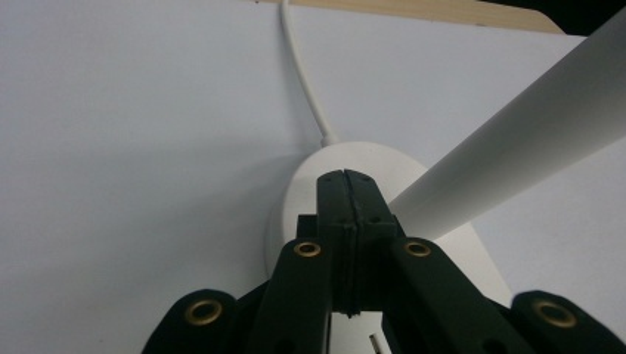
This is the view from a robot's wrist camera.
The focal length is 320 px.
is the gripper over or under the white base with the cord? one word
Over
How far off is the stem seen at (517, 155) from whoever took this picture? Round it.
Approx. 8 cm
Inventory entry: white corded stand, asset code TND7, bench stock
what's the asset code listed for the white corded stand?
The asset code is TND7.
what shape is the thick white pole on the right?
It's a long, straight cylinder.
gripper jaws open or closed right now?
Closed, fingertips touching
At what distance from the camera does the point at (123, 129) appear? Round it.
Approx. 16 cm
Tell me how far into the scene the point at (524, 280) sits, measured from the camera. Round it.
Approx. 20 cm
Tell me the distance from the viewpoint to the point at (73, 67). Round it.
Approx. 17 cm
